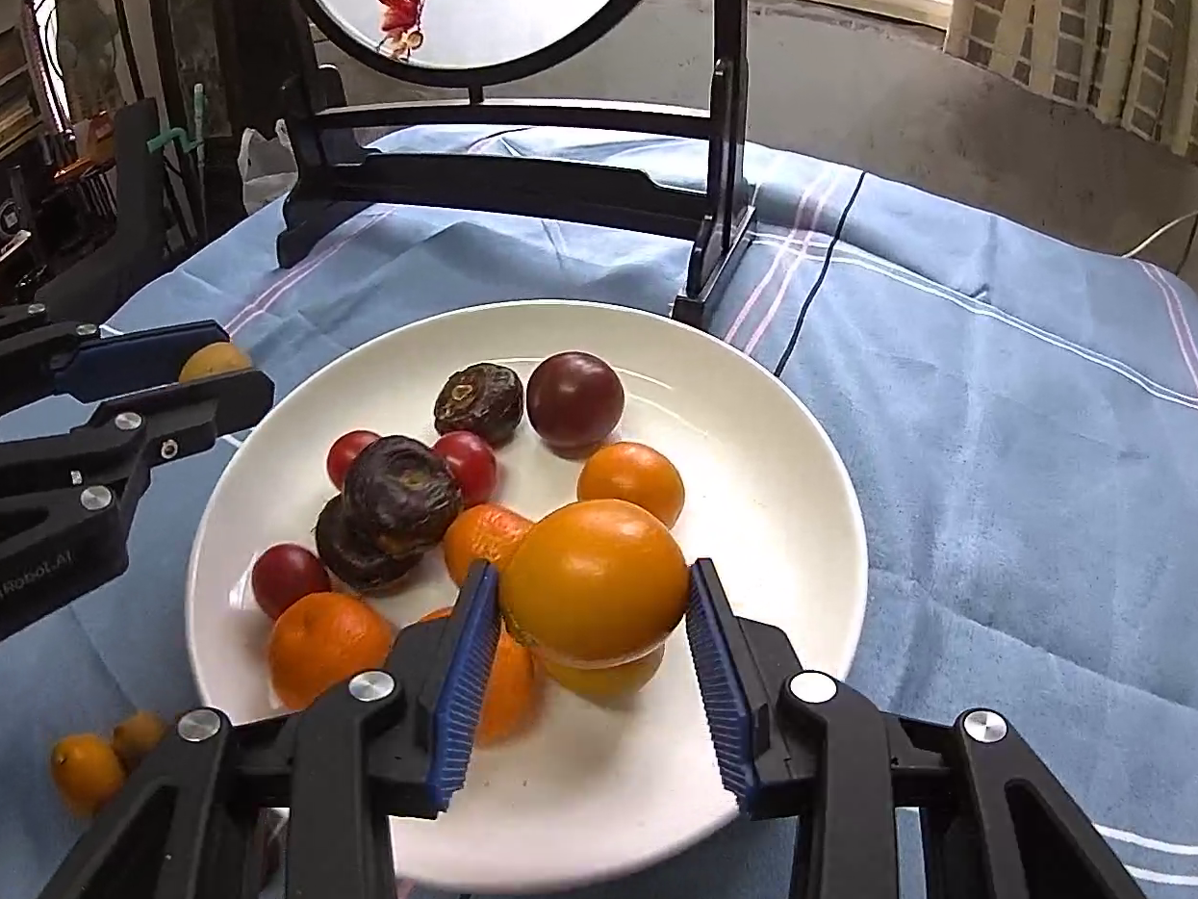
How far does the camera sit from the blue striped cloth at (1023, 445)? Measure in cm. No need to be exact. Around 25cm.
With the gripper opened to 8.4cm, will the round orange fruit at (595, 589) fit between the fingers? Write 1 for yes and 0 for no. 1
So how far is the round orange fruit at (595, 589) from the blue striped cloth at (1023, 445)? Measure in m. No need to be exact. Around 0.26m.
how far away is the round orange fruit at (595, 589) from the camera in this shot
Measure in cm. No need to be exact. Around 11cm.
